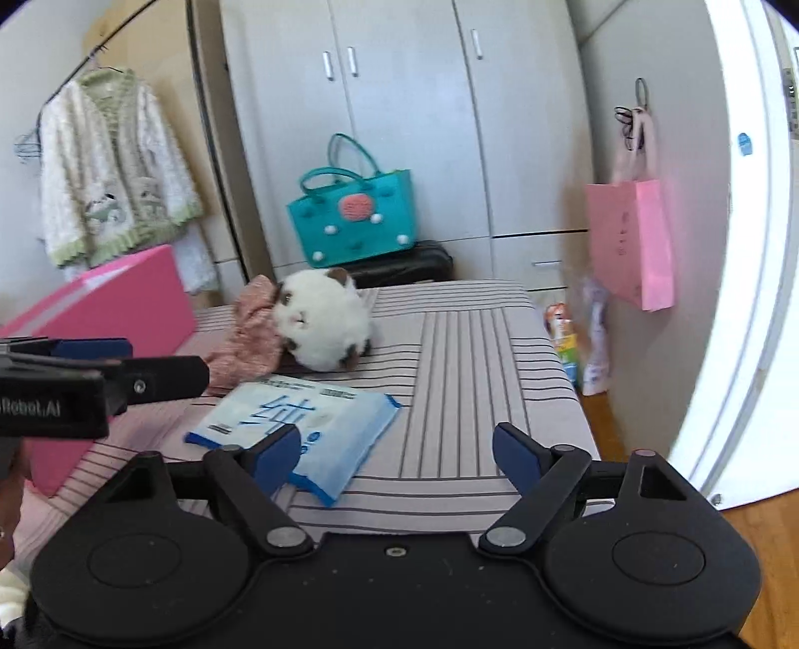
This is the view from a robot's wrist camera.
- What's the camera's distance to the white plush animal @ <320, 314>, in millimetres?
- 250 millimetres
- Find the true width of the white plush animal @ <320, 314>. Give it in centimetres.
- 6.8 centimetres
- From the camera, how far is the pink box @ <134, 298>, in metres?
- 0.305 metres
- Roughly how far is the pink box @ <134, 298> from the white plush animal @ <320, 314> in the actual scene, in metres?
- 0.218 metres
